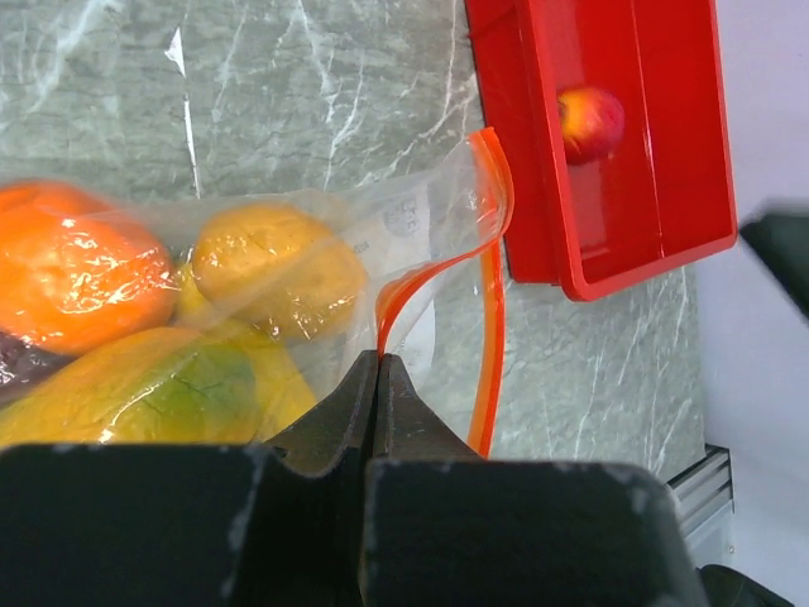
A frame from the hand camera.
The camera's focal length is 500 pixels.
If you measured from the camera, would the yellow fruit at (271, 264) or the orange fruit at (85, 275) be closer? the orange fruit
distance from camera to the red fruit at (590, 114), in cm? 43.0 centimetres
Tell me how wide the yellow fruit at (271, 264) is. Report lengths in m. 0.082 metres
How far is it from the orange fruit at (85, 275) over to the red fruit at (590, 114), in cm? 40.4 centimetres
